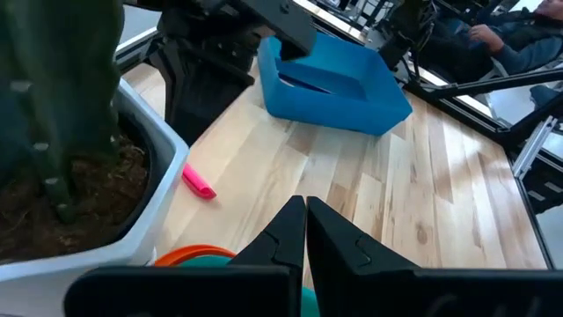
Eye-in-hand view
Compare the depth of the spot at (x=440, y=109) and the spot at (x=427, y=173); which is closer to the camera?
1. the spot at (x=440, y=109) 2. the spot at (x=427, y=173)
2
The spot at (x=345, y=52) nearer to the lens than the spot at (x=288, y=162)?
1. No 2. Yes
1
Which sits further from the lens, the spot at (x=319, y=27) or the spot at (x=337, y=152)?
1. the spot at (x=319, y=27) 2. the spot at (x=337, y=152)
1
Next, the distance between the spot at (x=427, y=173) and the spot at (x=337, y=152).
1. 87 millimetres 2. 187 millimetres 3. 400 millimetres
2
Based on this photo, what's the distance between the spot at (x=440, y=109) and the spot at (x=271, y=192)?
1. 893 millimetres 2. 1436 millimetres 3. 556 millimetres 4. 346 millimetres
3
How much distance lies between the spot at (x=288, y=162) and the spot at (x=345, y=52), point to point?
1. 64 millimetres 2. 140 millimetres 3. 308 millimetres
3
